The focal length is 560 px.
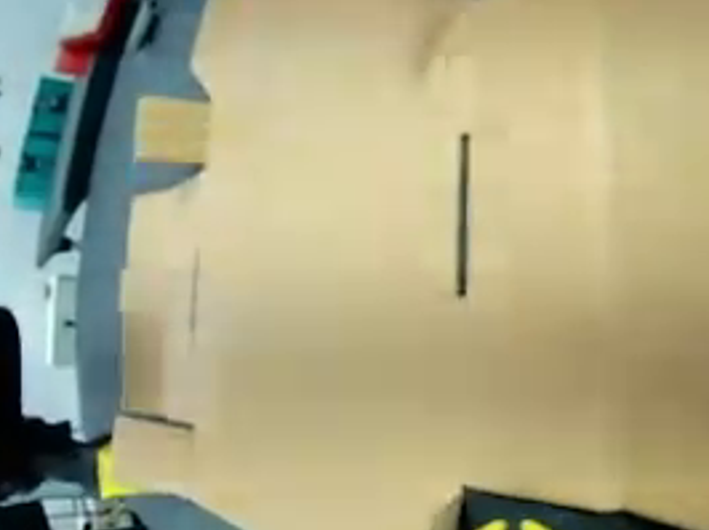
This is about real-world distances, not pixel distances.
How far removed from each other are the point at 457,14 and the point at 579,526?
0.14 metres

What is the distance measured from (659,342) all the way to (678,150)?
0.04m

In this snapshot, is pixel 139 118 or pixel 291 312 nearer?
pixel 291 312

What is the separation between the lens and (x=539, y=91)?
0.12 meters

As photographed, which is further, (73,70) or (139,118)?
(73,70)

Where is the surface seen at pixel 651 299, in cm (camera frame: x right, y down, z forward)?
(5.6, 0.6, 9.5)

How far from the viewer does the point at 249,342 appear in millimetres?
230

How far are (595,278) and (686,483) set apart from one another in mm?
45

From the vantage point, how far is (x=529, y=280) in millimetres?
120

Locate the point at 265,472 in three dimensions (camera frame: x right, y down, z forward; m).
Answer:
(-0.039, 0.080, 0.210)

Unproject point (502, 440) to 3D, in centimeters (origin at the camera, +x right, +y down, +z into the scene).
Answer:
(3.3, 4.0, 12.0)

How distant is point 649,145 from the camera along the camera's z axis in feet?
0.33

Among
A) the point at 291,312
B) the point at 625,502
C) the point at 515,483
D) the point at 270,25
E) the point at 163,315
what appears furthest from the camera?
the point at 163,315

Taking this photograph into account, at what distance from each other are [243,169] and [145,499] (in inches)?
10.36

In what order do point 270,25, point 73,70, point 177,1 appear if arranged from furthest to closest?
1. point 73,70
2. point 177,1
3. point 270,25

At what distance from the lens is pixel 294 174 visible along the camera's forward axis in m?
0.22

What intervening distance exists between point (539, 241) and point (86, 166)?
1340 millimetres

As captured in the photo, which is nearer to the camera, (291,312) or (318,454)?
(318,454)

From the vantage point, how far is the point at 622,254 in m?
0.10

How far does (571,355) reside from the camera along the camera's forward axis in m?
0.11

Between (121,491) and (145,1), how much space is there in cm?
71.8

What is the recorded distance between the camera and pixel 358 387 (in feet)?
0.54

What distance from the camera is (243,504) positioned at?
22.5cm
